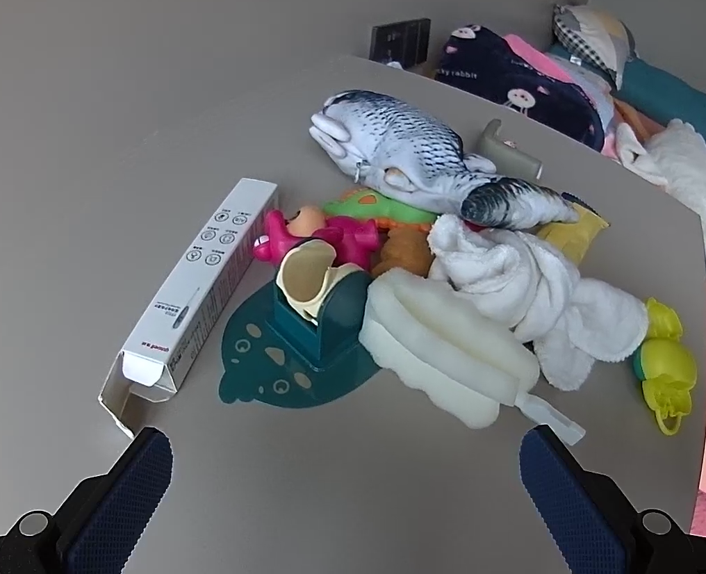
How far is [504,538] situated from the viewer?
15.4 centimetres

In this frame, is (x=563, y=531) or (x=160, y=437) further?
(x=160, y=437)

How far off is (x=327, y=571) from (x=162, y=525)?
0.071 m

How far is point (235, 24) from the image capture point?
354 mm

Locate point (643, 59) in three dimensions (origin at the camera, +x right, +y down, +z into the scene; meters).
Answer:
(1.872, -1.527, 2.015)

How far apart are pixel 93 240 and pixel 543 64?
0.743 m

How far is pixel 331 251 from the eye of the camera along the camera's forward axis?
0.663 feet

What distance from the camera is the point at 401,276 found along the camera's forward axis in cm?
18.2

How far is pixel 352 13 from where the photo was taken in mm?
484

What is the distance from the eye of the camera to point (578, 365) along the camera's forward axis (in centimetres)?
21.5

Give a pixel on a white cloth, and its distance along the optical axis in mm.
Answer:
(535,290), 188 mm

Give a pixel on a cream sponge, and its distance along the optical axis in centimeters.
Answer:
[445, 346], 17.0 centimeters

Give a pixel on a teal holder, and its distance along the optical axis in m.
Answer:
(319, 325), 0.188 m

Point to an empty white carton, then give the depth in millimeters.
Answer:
[198,287], 198 millimeters

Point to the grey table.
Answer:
(313, 540)

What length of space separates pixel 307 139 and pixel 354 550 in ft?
1.033

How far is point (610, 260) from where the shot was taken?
0.947 feet

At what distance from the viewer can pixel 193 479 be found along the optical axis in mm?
161

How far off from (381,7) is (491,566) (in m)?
0.640

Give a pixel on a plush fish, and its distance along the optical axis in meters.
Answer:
(403, 158), 0.245 meters

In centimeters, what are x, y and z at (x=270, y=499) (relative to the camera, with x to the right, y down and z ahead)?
(-3.4, 8.7, 15.9)

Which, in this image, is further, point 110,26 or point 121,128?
point 121,128

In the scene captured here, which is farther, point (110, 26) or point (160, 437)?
point (110, 26)
